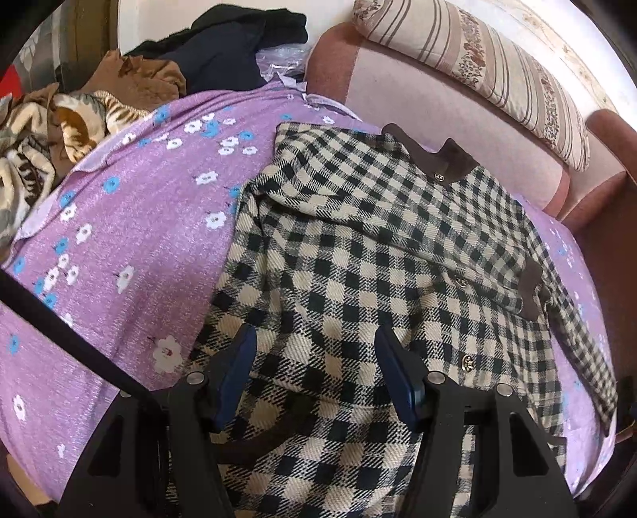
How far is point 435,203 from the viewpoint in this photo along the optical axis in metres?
0.275

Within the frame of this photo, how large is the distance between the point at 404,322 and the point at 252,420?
12.1 cm

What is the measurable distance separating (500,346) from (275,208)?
0.243 metres

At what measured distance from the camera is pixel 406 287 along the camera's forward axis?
18.9 centimetres

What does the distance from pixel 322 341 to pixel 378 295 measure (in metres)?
0.060

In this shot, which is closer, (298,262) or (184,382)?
(184,382)

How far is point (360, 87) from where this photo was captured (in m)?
0.394

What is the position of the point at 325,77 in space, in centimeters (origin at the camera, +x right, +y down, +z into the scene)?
(1.9, -39.4, 39.9)

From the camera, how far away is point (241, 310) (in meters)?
0.158

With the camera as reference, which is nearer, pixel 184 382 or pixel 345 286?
pixel 184 382

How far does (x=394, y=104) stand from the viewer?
1.322 ft

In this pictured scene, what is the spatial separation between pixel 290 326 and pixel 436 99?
1.695ft

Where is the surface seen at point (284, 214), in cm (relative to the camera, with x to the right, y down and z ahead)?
(-2.8, -4.6, 20.9)

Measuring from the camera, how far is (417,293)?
0.607 feet

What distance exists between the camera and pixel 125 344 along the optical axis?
12.9 cm

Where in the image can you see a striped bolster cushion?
[493, 67]

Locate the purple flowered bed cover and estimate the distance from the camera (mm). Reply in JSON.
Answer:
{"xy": [131, 222], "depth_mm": 184}

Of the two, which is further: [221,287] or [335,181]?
[335,181]

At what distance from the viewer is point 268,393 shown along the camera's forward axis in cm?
11.8
